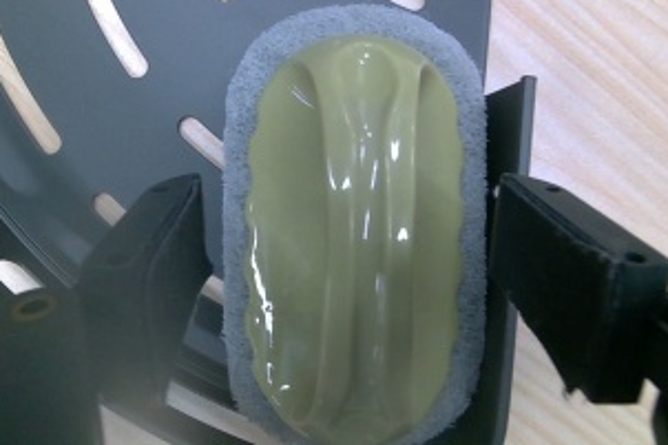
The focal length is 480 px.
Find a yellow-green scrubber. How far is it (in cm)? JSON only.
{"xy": [355, 178], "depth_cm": 9.6}
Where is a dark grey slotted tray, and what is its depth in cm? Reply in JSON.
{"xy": [29, 222], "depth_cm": 16.7}
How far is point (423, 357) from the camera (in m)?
0.112
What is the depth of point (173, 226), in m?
0.082
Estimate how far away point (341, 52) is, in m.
0.105
